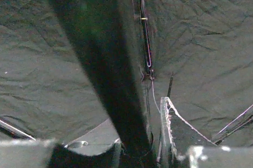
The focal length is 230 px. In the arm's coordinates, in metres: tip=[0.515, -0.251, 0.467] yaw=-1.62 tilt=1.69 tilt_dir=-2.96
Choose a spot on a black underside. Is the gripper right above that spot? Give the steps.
Black underside: at (235, 39)
Spot straight below the gripper: (152, 101)
Offset right in the image ≈ 0.125 m
Offset up in the image ≈ -0.107 m (as if seen from straight overhead; perspective puts the point's pixel above the landing spot)
Image right, in the arm's axes = (cos(yaw), sin(yaw)) = (cos(-1.62), sin(-1.62)) = (-0.049, -0.999)
Image up, in the arm's axes = (-sin(yaw), cos(yaw)) = (0.999, -0.049)
Move = offset right × image right + offset up × image up = 0.125 × (-0.049, -0.999) + (-0.107) × (0.999, -0.049) = (-0.113, -0.120) m
New position = tip + move = (0.515, -0.251) + (-0.113, -0.120) = (0.402, -0.371) m
Length of the move = √((-0.113)² + (-0.120)²) = 0.165 m
Lined up (within 0.02 m)? 0.165 ≥ 0.02, so no
